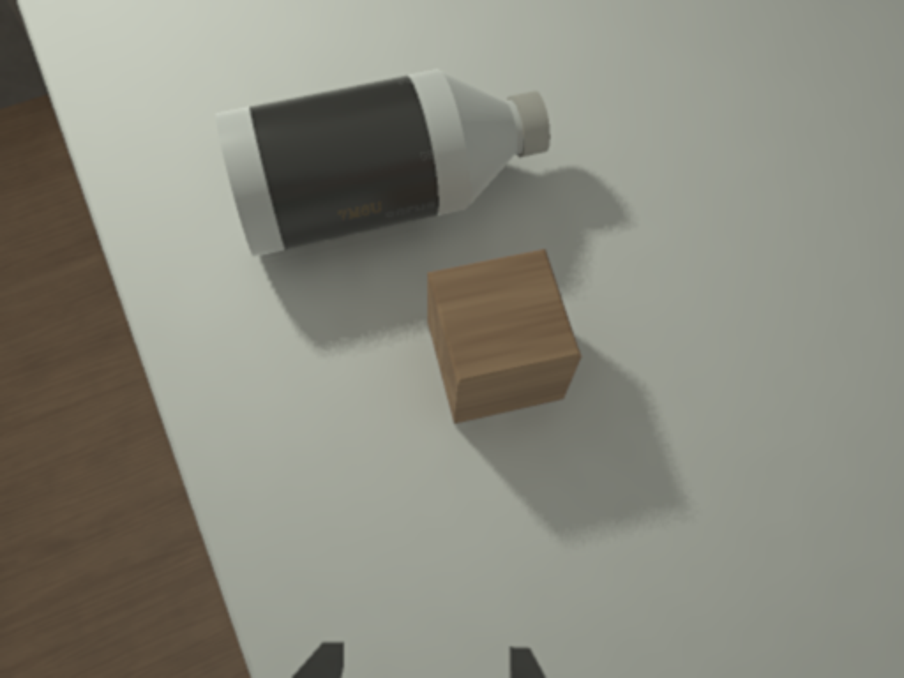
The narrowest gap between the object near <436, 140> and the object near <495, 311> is 1.7 in.
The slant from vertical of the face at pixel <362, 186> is 34°.
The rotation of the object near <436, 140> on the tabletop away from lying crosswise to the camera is 16°.
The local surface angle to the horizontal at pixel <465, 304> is 0°.
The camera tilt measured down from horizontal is 65°.
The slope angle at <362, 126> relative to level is 12°.
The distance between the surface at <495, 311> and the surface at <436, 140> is 3.3 in.
